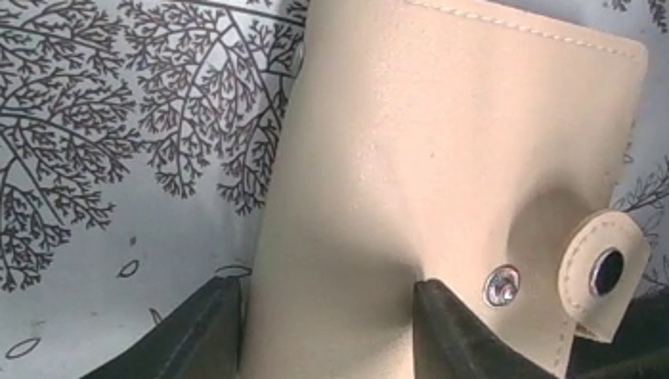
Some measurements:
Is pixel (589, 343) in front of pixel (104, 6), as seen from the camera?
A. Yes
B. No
B.
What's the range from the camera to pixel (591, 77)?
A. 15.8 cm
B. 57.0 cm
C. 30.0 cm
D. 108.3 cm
A.
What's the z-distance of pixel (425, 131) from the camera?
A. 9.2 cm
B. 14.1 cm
B.
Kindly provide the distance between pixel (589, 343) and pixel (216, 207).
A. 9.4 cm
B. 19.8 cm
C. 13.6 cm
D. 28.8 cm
A.
